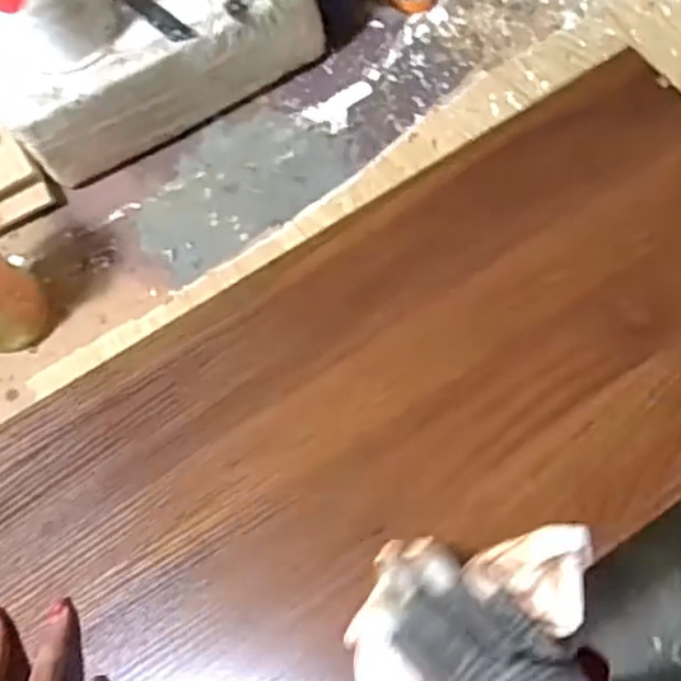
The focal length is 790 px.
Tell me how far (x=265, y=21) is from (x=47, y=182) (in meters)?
0.230

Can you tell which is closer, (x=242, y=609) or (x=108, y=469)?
(x=242, y=609)

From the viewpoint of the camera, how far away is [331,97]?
2.315 feet

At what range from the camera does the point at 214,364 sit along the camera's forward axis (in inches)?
23.64

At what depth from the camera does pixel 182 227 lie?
0.679 meters

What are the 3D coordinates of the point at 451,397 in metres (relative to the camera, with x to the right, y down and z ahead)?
(0.081, 0.041, 0.564)

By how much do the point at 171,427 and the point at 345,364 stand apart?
132mm

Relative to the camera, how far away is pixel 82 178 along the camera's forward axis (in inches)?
27.12

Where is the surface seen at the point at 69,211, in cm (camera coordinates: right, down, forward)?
(-23.1, -11.2, 71.3)

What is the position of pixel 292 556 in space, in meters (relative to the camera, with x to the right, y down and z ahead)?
(-0.031, 0.144, 0.537)

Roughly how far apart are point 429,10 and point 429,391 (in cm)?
38.2

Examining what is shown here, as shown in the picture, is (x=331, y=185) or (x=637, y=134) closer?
(x=637, y=134)

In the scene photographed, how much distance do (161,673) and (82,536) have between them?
0.361 feet

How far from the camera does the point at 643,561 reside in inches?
51.46

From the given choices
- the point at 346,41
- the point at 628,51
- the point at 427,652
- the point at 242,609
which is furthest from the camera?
the point at 346,41

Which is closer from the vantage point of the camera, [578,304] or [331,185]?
[578,304]

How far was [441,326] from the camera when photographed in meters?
0.590

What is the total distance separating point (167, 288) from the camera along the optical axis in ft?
2.164

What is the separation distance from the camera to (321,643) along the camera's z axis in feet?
1.683

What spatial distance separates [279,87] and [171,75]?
11.0 centimetres

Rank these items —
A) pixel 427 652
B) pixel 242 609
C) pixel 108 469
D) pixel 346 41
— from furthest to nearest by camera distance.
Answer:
pixel 346 41
pixel 108 469
pixel 242 609
pixel 427 652

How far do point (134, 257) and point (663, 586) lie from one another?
3.506 feet

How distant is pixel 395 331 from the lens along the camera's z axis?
1.946 ft
